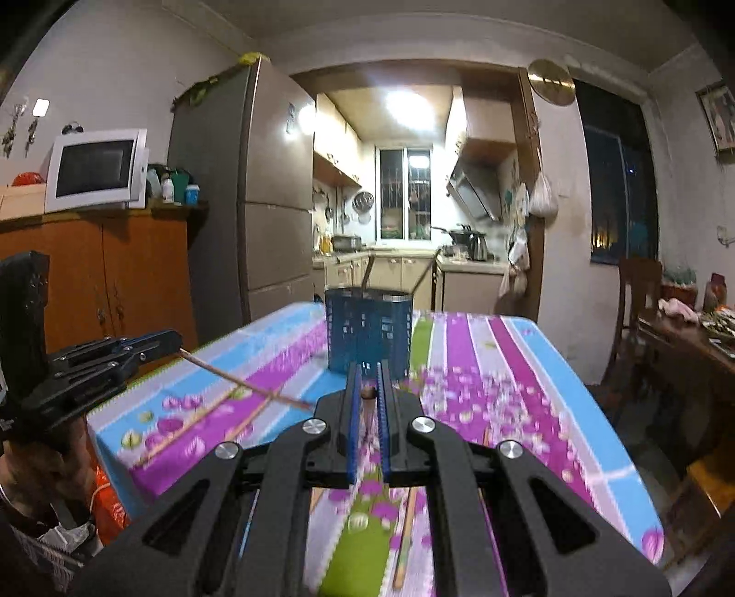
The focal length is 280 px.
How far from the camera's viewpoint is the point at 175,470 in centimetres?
21.9

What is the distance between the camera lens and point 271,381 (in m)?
0.442

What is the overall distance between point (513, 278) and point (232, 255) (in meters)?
1.524

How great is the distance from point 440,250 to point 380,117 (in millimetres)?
1645

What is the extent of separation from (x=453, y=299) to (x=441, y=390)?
58.62 inches

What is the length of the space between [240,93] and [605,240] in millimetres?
2199

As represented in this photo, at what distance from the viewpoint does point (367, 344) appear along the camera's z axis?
1.435ft

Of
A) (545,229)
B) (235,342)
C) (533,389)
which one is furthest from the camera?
(545,229)

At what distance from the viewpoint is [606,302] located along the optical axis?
135.4 cm

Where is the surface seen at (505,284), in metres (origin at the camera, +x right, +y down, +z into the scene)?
(0.845, -0.120, 1.606)

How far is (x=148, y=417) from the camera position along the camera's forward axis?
0.297 meters

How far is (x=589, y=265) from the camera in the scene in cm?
133.6

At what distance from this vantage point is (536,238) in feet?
4.602

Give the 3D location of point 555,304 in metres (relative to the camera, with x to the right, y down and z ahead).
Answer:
(1.114, 0.003, 1.424)

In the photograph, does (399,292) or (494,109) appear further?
(494,109)

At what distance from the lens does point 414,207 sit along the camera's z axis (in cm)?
364.5

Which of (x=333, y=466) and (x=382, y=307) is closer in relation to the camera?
(x=333, y=466)

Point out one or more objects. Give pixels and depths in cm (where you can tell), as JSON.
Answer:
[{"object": "tablecloth", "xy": [193, 427], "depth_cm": 29.9}, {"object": "orange cabinet", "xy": [92, 276]}, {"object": "blue perforated utensil basket", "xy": [368, 335], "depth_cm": 43.3}]
